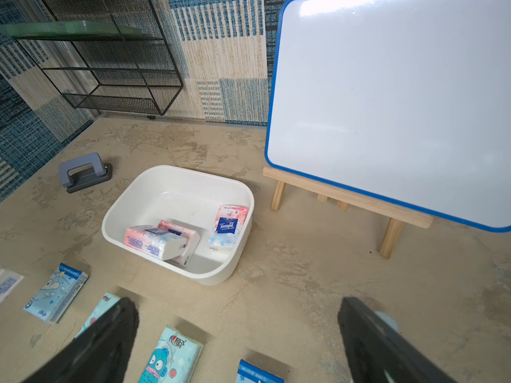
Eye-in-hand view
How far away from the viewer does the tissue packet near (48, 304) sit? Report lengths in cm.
Estimated at 33.5 centimeters.
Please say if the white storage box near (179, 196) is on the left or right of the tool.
Left for the white storage box.
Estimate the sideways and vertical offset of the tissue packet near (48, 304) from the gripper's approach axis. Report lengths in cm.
The alignment correction needed for the tissue packet near (48, 304) in the gripper frame is 29.4 centimeters to the left and 21.3 centimeters down.
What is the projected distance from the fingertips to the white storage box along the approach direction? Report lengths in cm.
The white storage box is 34.4 centimeters ahead.
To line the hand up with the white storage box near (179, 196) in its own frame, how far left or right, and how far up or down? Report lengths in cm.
It's 12.6 centimeters to the left and 13.6 centimeters down in the gripper's frame.
